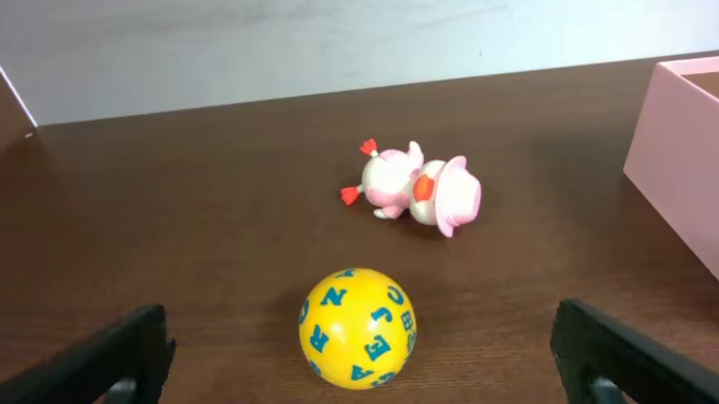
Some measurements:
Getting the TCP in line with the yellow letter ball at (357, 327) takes 0.3 centimetres to the left and 8.6 centimetres down.
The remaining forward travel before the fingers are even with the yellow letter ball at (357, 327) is 8.2 centimetres.
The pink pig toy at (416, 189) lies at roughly 31.3 centimetres from the camera.
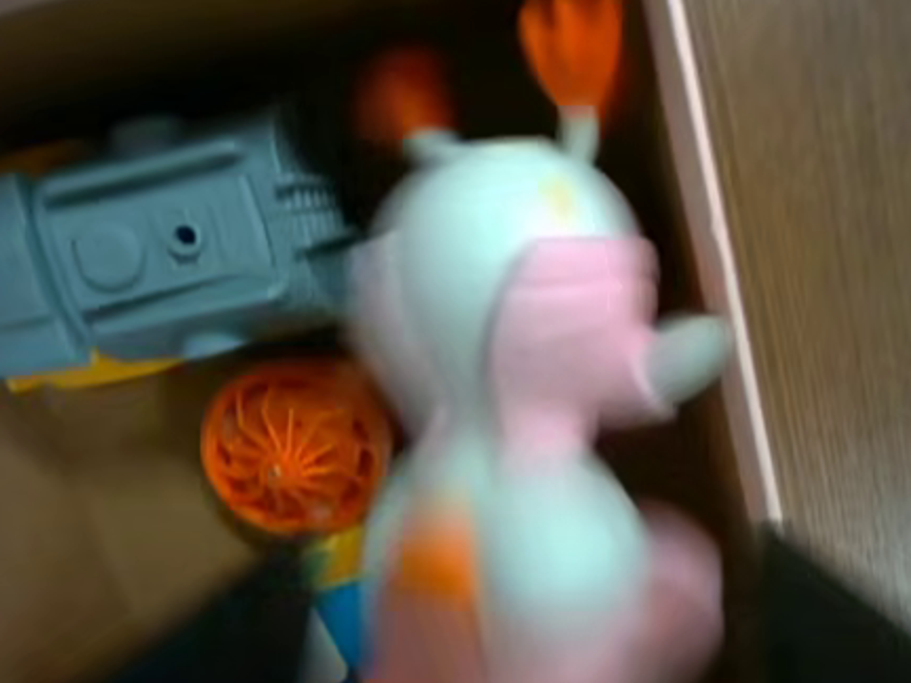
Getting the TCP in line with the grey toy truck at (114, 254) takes 7.8 centimetres to the left and 2.7 centimetres up.
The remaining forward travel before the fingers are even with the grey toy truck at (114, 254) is 4.8 centimetres.
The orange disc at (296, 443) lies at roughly 18.1 centimetres from the camera.
